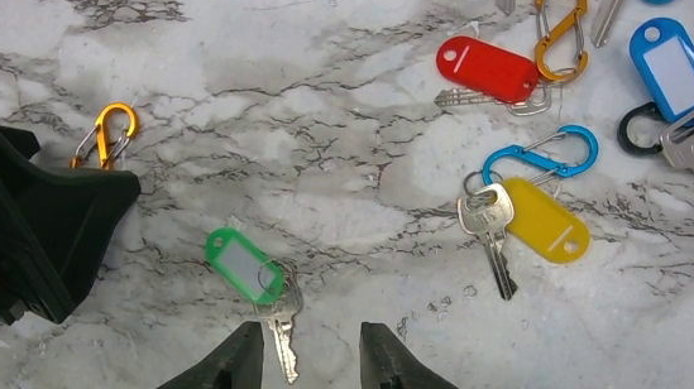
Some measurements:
Is the gripper located left or right of the red-tagged key at (475, 65) in the camera view?
=> Left.
After the gripper moves 5 inches in its pointing direction, are the fingertips short of the point level with the blue clip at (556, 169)?
=> Nope.
left or right: which way does the green-tagged key at (231, 254) go to reach the yellow-tagged key at (542, 224)?
=> Right.
When the blue clip is moved to the green-tagged key at (231, 254), does it go right or left in the photo?
=> Left.
Using the red-tagged key at (475, 65) as the anchor, which vertical direction in the image is the yellow-tagged key at (542, 224)? Answer up or down.
=> Down.
Image-space vertical direction of the blue clip relative to the green-tagged key at (231, 254): up or down?
=> Up.
